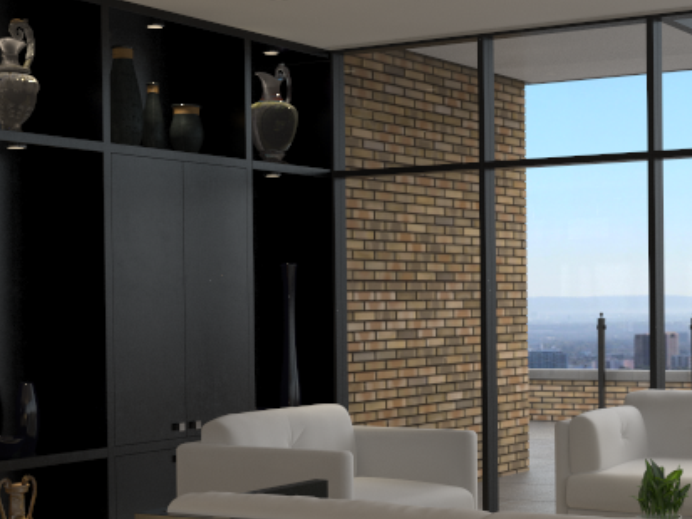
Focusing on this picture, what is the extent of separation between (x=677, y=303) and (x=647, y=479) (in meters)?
2.25

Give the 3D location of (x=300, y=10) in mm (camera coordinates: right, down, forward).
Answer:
(-215, -1221, 7397)

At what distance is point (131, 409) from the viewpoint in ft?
23.4

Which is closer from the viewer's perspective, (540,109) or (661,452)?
(661,452)

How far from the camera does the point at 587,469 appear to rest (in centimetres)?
658

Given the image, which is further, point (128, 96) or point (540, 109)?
point (540, 109)

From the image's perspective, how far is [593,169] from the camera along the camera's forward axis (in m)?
7.63

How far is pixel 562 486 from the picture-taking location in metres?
6.65

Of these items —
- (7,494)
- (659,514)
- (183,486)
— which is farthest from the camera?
(7,494)

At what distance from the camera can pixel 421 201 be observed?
8.23 m

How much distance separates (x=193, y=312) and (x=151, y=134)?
35.7 inches

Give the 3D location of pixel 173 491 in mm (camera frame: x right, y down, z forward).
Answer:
(-841, 1141, 7353)

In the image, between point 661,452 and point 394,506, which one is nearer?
point 394,506

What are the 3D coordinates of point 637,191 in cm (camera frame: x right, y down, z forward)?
(149, -35, 748)

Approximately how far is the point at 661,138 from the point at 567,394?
1.42 metres

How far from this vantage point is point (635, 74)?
7499 mm

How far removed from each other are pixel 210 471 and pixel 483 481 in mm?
2457

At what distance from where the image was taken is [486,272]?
7.93 meters

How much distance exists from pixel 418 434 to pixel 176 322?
1.60 metres

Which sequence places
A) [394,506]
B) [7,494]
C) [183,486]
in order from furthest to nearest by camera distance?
1. [7,494]
2. [183,486]
3. [394,506]

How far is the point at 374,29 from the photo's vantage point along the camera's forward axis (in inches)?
310

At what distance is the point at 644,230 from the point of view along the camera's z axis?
294 inches

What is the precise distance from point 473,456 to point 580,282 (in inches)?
67.9
